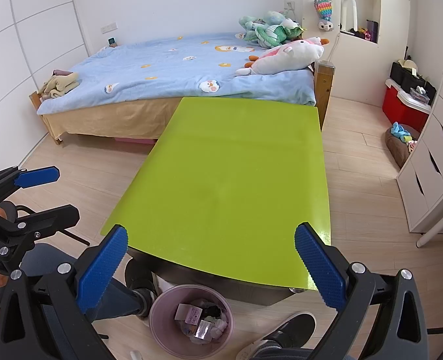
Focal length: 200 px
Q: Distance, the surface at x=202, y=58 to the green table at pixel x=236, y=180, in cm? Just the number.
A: 92.4
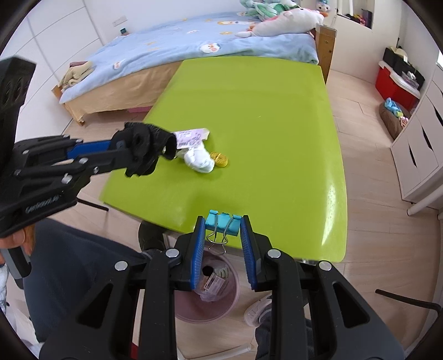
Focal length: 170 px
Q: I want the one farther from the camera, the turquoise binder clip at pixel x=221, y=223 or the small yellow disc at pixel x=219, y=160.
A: small yellow disc
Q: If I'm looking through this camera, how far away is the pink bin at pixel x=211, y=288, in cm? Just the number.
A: 47.2
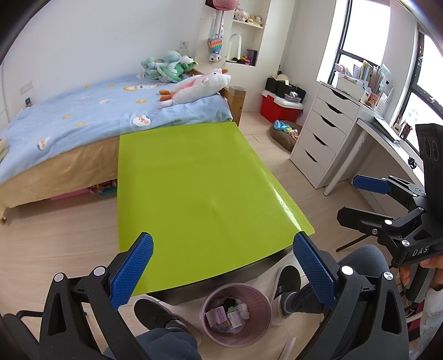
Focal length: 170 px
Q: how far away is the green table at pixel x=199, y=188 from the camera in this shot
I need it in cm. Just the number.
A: 44.7
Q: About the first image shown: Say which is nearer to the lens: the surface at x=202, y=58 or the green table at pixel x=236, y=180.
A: green table at pixel x=236, y=180
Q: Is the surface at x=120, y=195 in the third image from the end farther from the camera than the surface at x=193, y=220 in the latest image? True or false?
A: true
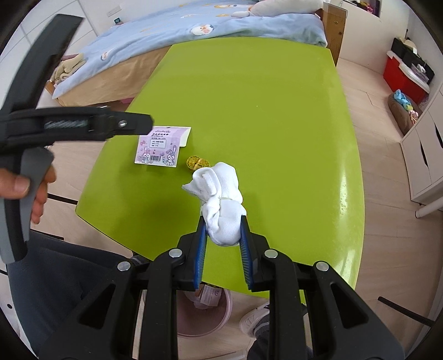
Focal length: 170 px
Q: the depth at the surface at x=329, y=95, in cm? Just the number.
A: 24.0
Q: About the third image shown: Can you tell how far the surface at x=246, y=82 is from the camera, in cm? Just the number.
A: 159.3
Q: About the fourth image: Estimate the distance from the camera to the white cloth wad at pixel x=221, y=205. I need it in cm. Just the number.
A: 12.0
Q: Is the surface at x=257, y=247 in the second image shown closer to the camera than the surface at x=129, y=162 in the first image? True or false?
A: true
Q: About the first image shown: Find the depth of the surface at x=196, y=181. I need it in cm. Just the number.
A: 45.0
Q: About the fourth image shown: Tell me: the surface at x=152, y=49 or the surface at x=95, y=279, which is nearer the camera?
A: surface at x=95, y=279
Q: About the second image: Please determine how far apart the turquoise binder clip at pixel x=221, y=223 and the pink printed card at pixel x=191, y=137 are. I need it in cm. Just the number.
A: 18.8
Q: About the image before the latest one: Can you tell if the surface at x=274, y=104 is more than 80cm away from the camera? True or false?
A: true
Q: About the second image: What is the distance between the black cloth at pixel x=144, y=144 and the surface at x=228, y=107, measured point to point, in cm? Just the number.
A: 26.7
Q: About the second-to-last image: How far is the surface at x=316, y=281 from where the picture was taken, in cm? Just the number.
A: 7.3
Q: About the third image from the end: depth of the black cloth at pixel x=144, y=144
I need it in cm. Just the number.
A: 13.1
